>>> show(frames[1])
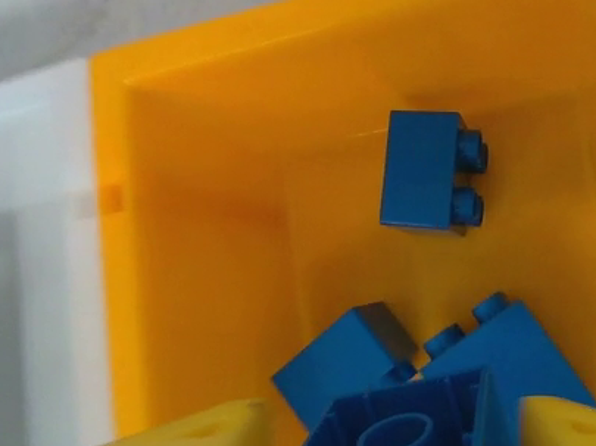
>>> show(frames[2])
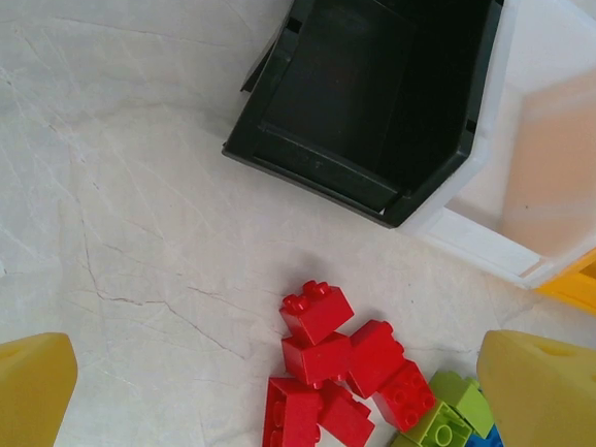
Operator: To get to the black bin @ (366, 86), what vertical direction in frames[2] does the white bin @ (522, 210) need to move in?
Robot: up
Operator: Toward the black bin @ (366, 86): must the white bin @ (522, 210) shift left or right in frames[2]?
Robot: left
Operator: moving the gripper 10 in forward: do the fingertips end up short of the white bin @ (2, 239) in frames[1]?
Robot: no
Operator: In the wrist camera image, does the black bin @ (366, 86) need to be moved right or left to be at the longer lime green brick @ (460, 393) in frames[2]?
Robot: right
